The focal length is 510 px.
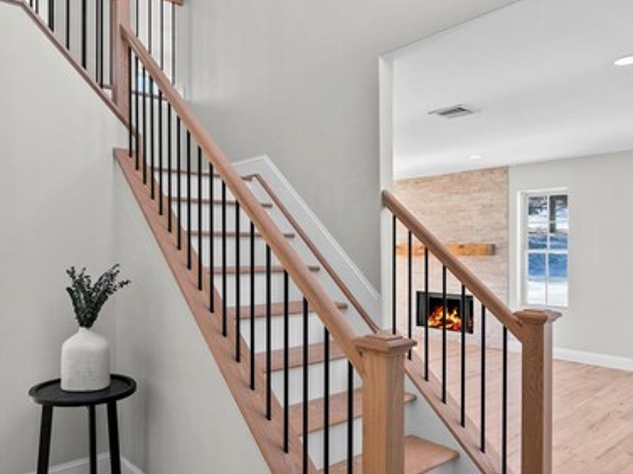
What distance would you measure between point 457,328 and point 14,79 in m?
6.48

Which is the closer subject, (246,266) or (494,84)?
(246,266)

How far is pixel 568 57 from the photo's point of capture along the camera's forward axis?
3179 mm

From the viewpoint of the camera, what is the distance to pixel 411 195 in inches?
316

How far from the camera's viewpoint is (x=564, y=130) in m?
5.04

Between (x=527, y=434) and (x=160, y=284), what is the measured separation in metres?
1.80

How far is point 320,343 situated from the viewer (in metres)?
2.81

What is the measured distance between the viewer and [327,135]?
132 inches

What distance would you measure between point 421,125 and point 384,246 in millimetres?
2013

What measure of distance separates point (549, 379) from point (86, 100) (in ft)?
9.11

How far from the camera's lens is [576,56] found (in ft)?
10.4

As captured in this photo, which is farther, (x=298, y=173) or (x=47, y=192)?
(x=298, y=173)

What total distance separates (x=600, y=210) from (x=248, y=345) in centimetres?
527

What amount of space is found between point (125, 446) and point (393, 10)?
291cm

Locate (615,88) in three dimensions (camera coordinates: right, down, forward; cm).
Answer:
(200, -100, 381)

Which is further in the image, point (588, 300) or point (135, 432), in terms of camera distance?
point (588, 300)

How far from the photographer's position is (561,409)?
454cm

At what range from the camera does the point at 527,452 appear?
2248 millimetres

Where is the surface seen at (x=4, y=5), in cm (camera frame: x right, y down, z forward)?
(-168, -124, 258)

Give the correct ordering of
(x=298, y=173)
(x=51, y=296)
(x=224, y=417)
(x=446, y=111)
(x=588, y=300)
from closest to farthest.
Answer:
(x=224, y=417), (x=51, y=296), (x=298, y=173), (x=446, y=111), (x=588, y=300)

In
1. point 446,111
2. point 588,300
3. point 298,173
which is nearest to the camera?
point 298,173

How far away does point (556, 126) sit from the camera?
4907mm

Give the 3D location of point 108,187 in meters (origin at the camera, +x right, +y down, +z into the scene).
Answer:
(-1.25, -0.30, 2.91)
